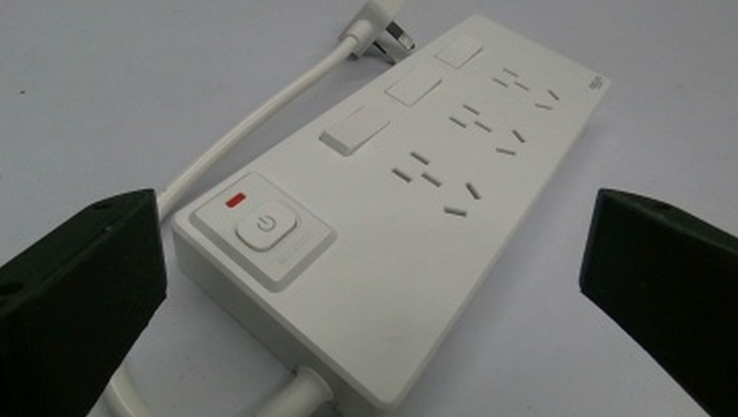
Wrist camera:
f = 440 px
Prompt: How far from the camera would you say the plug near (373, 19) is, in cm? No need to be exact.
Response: 23 centimetres

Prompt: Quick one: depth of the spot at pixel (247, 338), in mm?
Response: 139 millimetres

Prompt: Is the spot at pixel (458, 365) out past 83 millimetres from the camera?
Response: yep

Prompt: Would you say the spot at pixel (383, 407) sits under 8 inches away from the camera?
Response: yep

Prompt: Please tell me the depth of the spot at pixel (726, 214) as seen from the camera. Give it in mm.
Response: 223 millimetres

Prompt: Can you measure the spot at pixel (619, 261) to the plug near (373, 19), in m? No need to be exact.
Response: 0.18 metres

